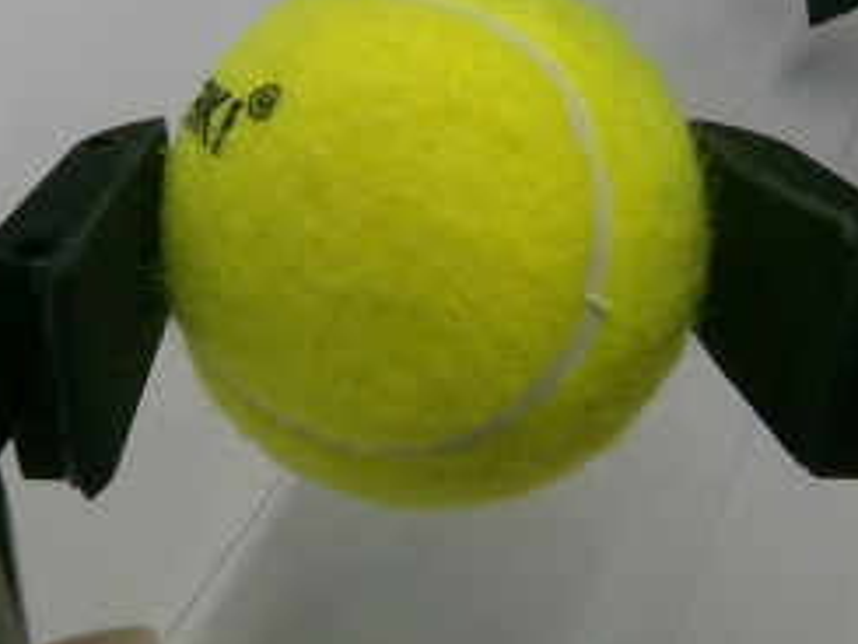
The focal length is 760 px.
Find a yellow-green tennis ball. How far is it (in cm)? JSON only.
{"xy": [432, 204], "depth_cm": 6.2}
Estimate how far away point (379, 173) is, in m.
0.06
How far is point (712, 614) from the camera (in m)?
0.17
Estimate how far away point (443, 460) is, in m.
0.07
